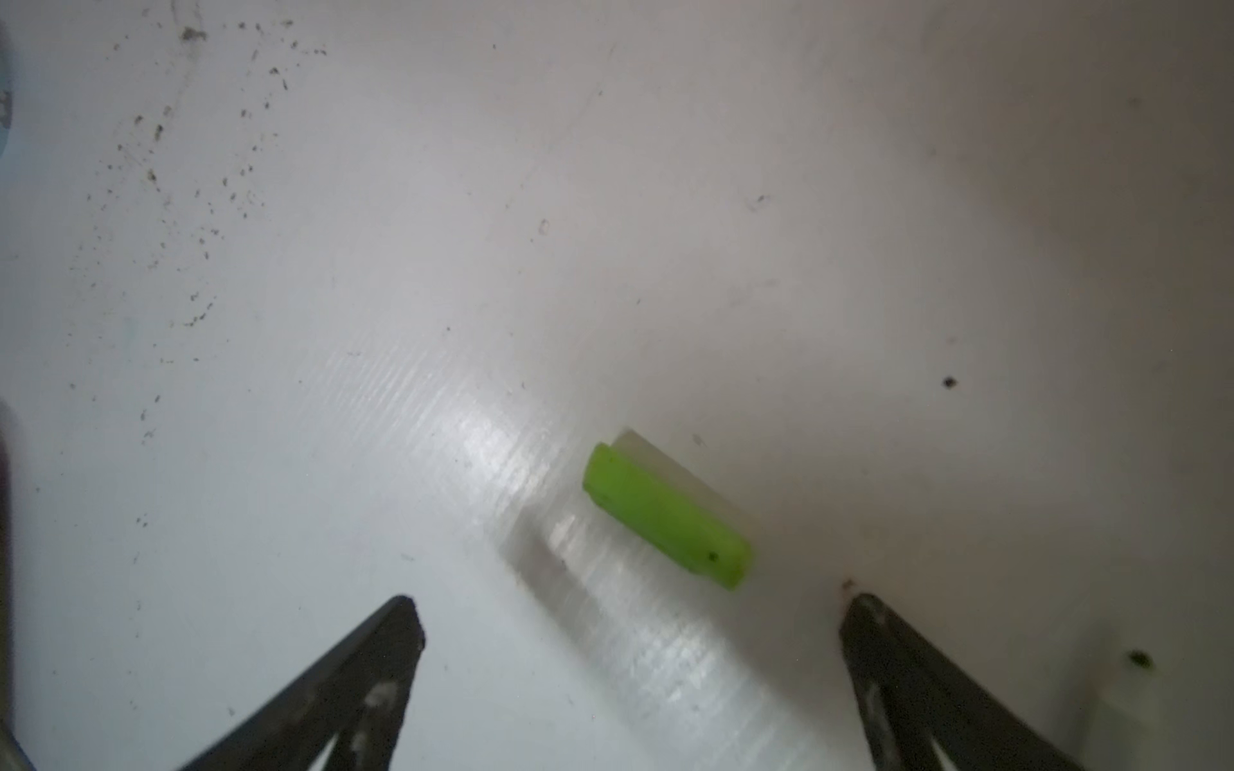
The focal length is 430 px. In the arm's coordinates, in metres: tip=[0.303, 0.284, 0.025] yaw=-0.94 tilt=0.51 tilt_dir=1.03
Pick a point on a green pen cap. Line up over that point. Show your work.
Green pen cap: pixel (667, 517)
Where the gripper would land: (641, 585)
Error right in the image: about 0.008 m
Error up in the image: about 0.019 m
Image right, in the arm's axes = (cos(yaw), sin(yaw)) = (cos(-0.94), sin(-0.94)) = (0.590, -0.808)
Image up, in the arm's axes = (-sin(yaw), cos(yaw)) = (0.808, 0.590)
Move = error right * image right + error up * image up = 0.008 * (0.590, -0.808) + 0.019 * (0.808, 0.590) = (0.020, 0.005) m
Target = tip + move = (0.303, 0.284) + (0.020, 0.005) = (0.323, 0.289) m
Length of the move = sqrt(0.020^2 + 0.005^2) = 0.021 m
Already lined up (within 0.02 m)? 0.021 >= 0.02, so no
